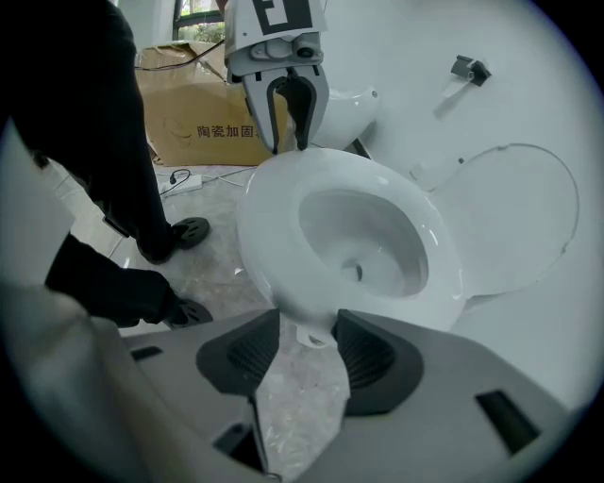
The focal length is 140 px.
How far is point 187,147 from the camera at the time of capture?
0.55 metres

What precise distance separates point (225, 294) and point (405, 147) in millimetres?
1363

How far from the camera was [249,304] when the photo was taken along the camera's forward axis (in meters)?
0.50

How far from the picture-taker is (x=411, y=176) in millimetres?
773

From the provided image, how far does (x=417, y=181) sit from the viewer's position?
2.401 ft

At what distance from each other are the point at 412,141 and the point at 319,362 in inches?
52.77

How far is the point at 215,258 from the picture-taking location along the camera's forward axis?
20.84 inches

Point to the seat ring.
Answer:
[275, 208]

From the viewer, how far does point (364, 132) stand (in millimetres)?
1177

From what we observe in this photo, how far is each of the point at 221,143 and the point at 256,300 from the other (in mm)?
780

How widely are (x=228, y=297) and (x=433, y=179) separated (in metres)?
1.20

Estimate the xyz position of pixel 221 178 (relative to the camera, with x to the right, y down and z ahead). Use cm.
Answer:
(-46.4, -33.9, 68.2)

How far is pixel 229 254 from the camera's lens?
1.811 ft

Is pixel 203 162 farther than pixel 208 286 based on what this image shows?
Yes

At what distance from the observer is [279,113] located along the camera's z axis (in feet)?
1.69

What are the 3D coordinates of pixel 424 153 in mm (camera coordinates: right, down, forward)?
(731, -538, 645)

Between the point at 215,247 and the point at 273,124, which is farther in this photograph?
the point at 215,247
